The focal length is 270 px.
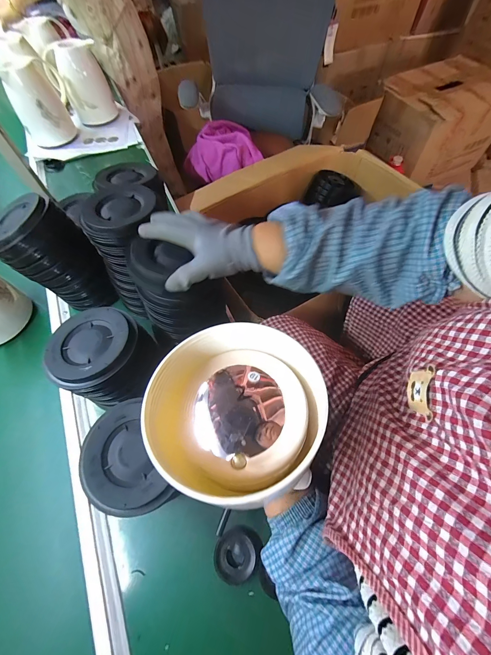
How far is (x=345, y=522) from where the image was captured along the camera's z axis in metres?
0.249

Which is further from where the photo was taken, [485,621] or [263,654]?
[263,654]

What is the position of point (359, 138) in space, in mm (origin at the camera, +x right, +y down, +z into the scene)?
(558, -930, 1321)

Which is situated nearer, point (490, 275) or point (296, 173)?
point (490, 275)

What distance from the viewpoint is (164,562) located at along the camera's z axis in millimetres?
374

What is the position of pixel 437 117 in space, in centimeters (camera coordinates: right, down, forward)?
(82.1, -90.0, 115.5)

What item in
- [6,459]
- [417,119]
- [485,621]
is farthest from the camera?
[417,119]

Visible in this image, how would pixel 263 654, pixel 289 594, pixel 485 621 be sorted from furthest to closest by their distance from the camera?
pixel 263 654 > pixel 289 594 > pixel 485 621

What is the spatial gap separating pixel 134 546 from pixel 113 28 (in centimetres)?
151.6

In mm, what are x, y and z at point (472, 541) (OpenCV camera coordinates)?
(127, 120, 153)

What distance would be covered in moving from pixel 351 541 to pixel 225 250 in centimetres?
31.3

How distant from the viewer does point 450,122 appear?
1.164m

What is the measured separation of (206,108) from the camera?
3.768 feet

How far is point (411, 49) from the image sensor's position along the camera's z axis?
1553 millimetres

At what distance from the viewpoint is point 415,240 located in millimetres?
281

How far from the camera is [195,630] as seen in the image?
1.126 feet

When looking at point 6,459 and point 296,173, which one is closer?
point 6,459

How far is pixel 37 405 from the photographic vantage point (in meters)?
0.557

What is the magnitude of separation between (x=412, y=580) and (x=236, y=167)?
110.6 cm

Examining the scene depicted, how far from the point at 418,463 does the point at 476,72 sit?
200.1 centimetres

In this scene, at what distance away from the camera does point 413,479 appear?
19.8 centimetres

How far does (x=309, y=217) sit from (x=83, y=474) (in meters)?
0.402

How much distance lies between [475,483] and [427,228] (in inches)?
8.57
